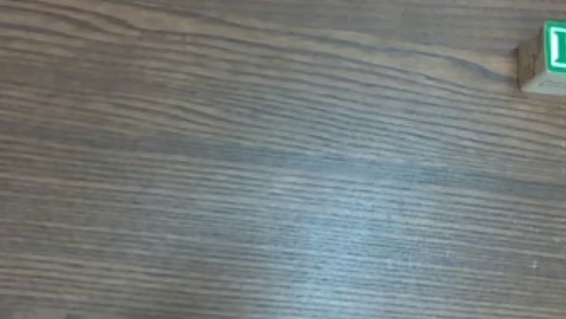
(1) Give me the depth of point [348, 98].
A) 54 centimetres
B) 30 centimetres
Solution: B) 30 centimetres
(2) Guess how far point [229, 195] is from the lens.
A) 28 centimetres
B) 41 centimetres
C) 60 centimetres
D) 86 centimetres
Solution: A) 28 centimetres
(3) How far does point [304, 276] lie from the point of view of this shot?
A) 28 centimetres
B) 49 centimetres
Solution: A) 28 centimetres
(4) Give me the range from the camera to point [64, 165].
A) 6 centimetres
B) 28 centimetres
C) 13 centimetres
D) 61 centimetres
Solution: B) 28 centimetres
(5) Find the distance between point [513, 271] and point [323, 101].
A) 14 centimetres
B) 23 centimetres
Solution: A) 14 centimetres
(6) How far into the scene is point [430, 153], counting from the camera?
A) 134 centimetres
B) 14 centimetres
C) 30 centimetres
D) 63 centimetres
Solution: C) 30 centimetres
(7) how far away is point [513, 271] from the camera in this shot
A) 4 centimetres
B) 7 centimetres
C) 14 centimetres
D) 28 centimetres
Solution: D) 28 centimetres
